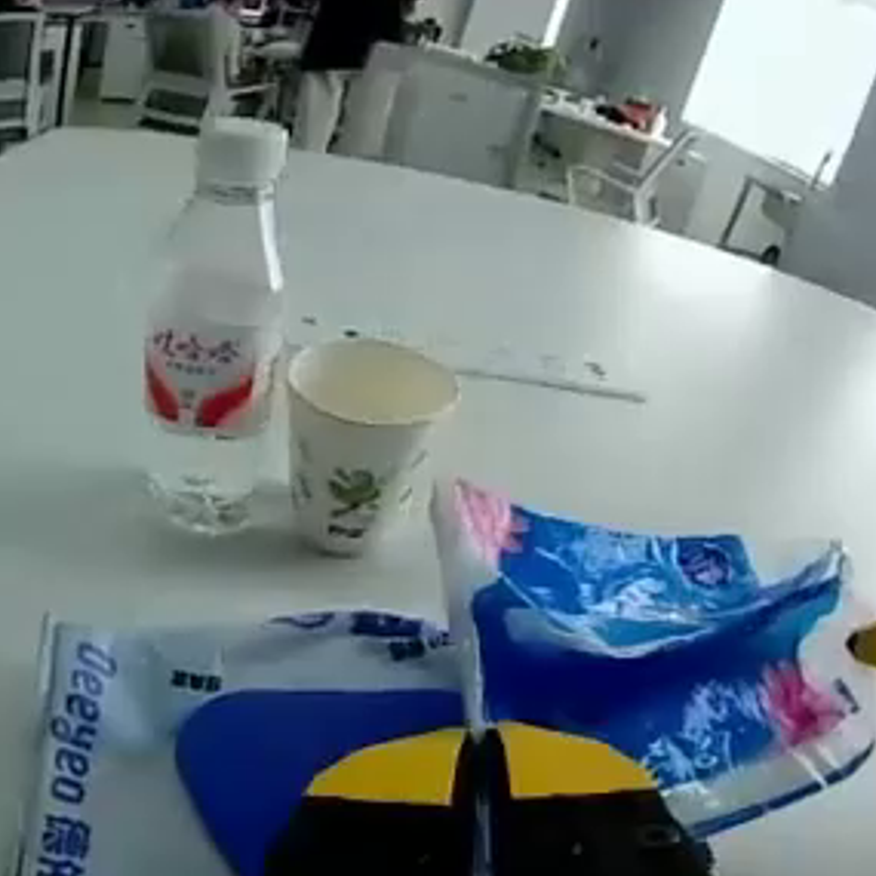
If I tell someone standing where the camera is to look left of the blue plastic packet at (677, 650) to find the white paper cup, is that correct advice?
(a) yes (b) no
a

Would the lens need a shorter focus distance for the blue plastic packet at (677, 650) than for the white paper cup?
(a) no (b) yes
b

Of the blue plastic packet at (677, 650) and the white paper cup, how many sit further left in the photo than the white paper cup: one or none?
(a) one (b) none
b

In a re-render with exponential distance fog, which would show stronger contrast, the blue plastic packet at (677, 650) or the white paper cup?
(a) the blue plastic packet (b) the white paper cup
a

